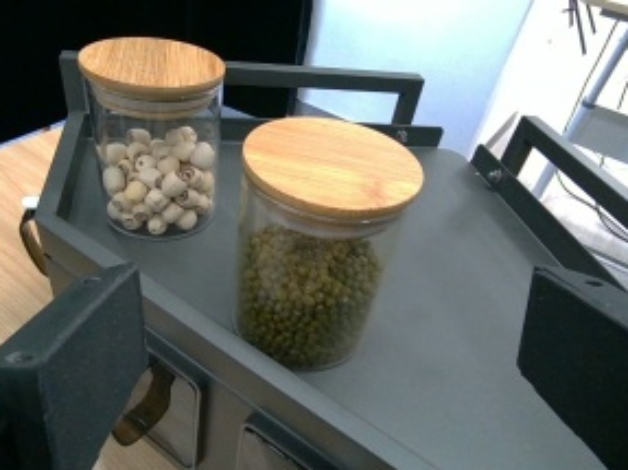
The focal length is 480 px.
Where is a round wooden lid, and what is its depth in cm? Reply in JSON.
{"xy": [149, 68], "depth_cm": 21.3}
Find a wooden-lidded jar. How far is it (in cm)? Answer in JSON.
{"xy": [333, 178], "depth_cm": 16.3}
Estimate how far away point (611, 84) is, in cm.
165.4
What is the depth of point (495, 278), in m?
0.272
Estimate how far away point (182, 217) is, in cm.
25.6
